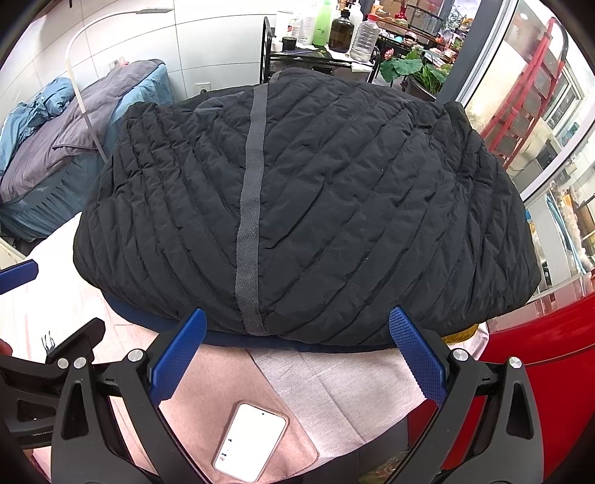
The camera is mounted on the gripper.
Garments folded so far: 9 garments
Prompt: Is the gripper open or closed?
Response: It is open.

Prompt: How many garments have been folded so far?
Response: 9 garments have been folded so far.

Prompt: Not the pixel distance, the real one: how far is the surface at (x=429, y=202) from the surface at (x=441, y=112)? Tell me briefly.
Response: Straight line: 137 mm.

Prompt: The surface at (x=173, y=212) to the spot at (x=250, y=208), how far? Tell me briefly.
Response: ~70 mm

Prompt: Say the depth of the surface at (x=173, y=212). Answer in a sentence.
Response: Its depth is about 167 mm.

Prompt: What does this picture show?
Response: A gripper with blue pads is held over a table where a black quilted item with a grey stripe lies near a white-screened phone, with bottles, a plant and a red ladder in the background.

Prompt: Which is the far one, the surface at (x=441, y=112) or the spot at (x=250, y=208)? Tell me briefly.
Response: Farther: the surface at (x=441, y=112)

